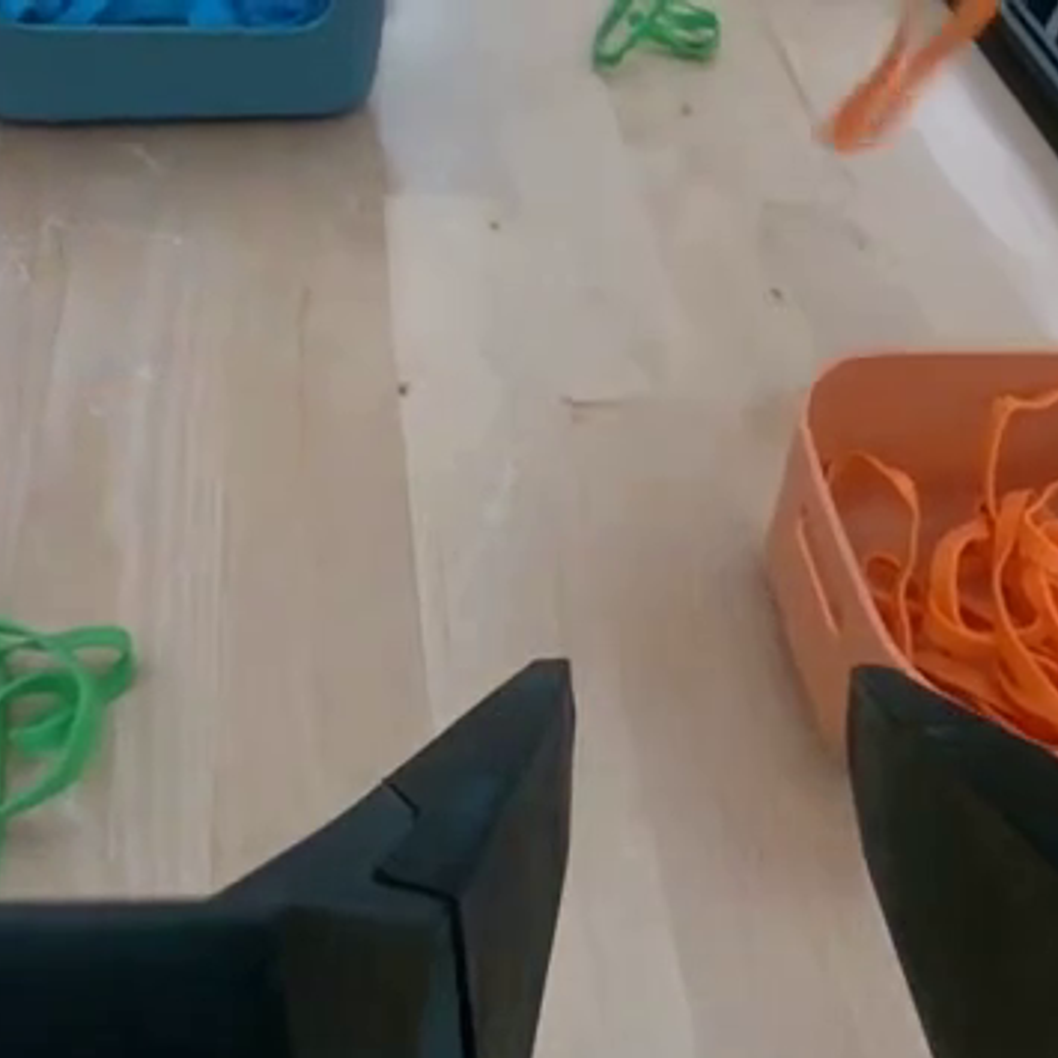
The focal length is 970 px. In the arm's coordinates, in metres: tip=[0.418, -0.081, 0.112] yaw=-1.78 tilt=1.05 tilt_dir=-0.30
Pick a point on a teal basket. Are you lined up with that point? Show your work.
Teal basket: at (34, 73)
Spot straight below the gripper: (588, 978)
Error right in the picture: about -0.187 m
Error up in the picture: about 0.245 m
Picture right, in the arm's axes = (cos(yaw), sin(yaw)) = (cos(-1.78), sin(-1.78)) = (-0.208, -0.978)
Picture up, in the arm's axes = (-sin(yaw), cos(yaw)) = (0.978, -0.208)
Move = error right * picture right + error up * picture up = -0.187 * (-0.208, -0.978) + 0.245 * (0.978, -0.208) = (0.279, 0.132) m
Target = tip + move = (0.418, -0.081) + (0.279, 0.132) = (0.697, 0.051) m
Distance to move = sqrt(0.279^2 + 0.132^2) = 0.309 m
Lined up (within 0.02 m)? 0.309 >= 0.02, so no
